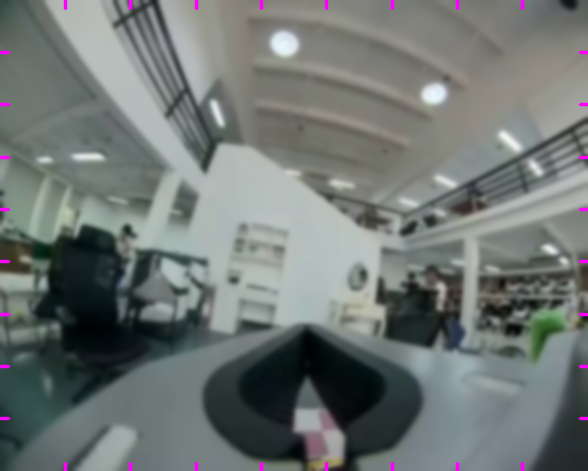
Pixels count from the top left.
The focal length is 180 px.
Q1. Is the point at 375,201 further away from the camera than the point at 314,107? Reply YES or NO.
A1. YES

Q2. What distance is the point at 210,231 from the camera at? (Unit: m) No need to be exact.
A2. Approximately 3.2 meters

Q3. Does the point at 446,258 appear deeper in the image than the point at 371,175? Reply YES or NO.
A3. NO

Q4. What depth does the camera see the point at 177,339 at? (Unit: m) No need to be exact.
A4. Approximately 1.8 meters

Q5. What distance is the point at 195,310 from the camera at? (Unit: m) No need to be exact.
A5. Approximately 2.5 meters

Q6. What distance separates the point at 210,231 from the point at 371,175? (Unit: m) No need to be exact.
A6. Approximately 6.9 meters

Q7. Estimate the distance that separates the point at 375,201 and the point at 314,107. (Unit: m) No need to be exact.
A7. Approximately 5.0 meters

